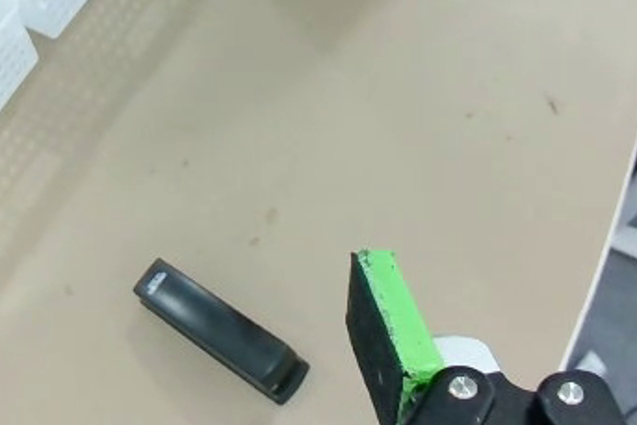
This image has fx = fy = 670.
Question: To pick up the stapler, how wide is it across?
A: 1.3 inches
B: 2.5 inches
Answer: A: 1.3 inches

Question: Length of the stapler?
A: 2.6 inches
B: 0.8 inches
C: 4.7 inches
D: 1.4 inches
Answer: C: 4.7 inches

